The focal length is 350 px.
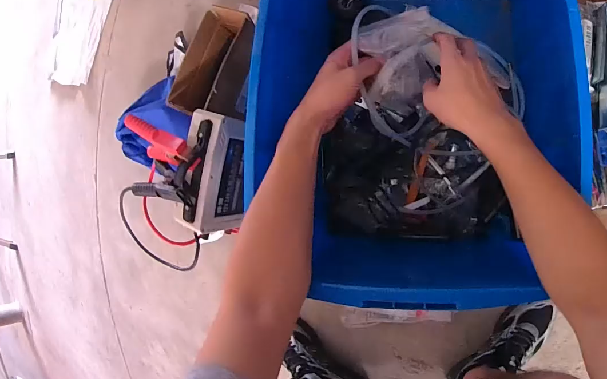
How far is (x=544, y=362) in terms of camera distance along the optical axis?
59.8cm

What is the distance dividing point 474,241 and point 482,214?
0.054 meters

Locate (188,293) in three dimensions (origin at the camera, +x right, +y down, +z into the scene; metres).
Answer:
(-0.334, 0.291, 0.924)

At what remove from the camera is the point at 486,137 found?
32.5 cm

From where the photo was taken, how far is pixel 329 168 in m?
0.676

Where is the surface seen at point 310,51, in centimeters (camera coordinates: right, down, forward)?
(0.5, -22.8, 56.4)

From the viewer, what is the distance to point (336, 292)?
1.344 feet

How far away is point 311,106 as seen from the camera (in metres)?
0.432

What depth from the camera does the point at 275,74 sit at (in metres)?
0.475

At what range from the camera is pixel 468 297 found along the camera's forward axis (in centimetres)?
36.3

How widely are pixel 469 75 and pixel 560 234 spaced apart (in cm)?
20.4

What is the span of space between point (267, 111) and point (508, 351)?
575 mm

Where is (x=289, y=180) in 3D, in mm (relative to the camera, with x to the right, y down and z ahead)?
(-17, -10, 409)

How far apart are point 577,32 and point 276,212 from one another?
0.408m

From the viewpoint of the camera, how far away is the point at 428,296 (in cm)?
38.0

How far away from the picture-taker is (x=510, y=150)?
0.998ft
